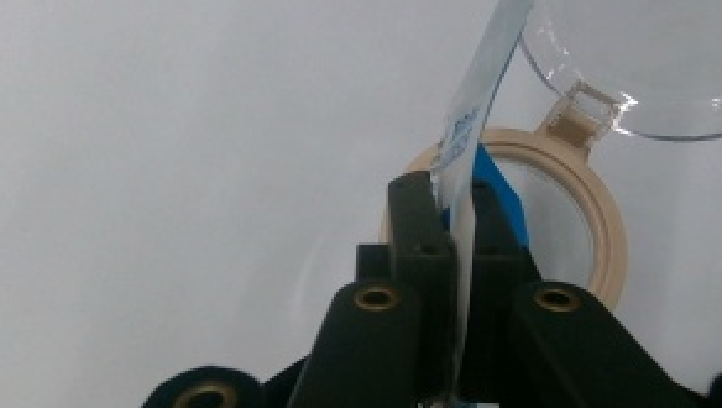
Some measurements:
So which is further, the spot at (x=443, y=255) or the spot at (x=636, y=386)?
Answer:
spot at (x=443, y=255)
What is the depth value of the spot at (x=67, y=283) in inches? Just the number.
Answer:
10.3
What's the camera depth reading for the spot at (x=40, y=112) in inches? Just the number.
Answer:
11.3
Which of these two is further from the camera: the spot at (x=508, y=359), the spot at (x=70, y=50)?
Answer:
spot at (x=70, y=50)
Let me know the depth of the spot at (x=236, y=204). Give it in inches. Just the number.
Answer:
10.7
